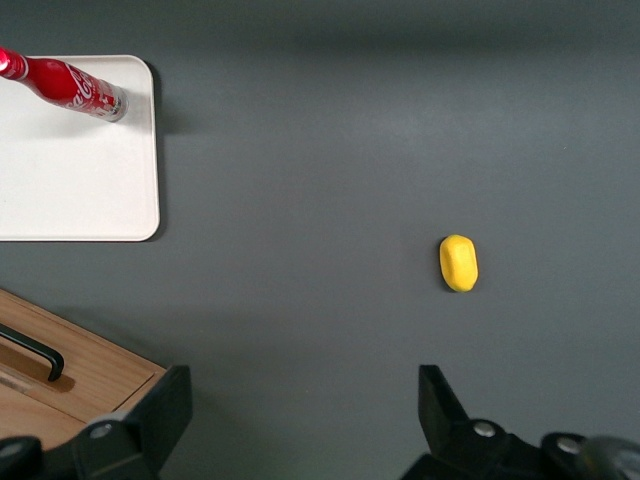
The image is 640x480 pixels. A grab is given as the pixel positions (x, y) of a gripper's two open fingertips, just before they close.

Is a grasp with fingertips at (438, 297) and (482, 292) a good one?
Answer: No

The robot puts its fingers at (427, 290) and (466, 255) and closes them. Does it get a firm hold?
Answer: No

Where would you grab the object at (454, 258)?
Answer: [[433, 266], [477, 258]]

